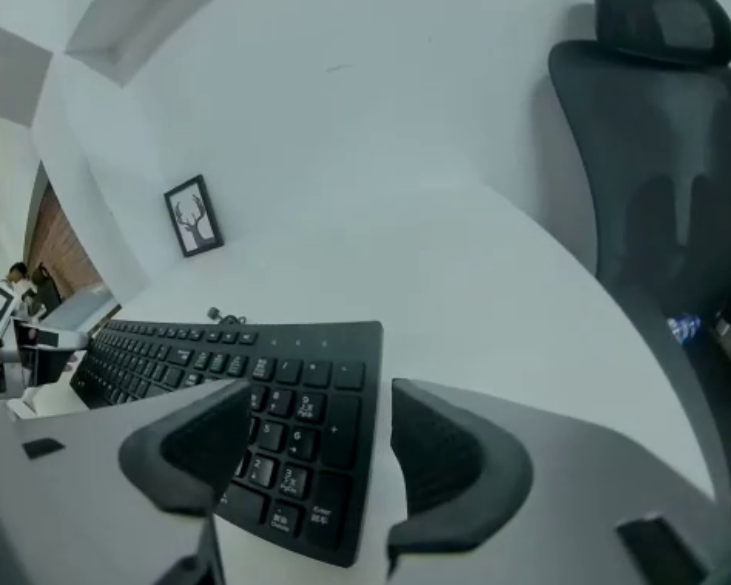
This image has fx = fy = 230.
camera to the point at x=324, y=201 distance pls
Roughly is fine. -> 483mm
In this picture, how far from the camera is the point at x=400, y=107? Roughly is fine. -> 354mm
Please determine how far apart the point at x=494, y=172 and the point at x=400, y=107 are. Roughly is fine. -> 220mm
